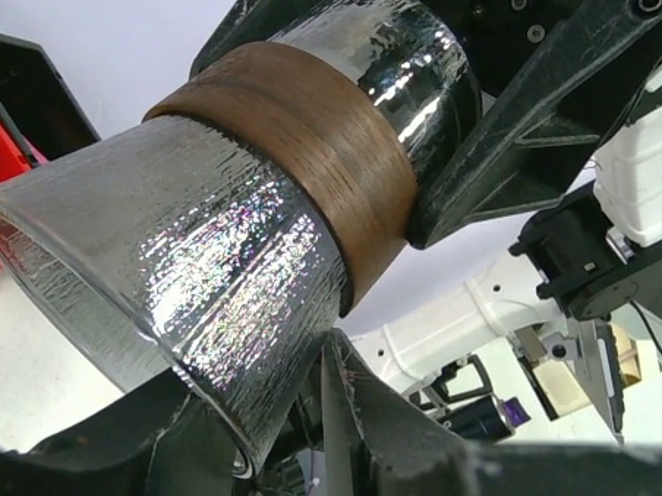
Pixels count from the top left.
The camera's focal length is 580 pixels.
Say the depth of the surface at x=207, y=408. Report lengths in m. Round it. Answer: 0.09 m
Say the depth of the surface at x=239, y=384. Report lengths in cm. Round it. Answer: 10 cm
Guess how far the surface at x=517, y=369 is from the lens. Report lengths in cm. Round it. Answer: 289 cm
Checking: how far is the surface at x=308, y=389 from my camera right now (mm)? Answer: 569 mm
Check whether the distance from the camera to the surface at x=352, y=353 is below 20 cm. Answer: yes
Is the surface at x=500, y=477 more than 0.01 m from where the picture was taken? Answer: yes
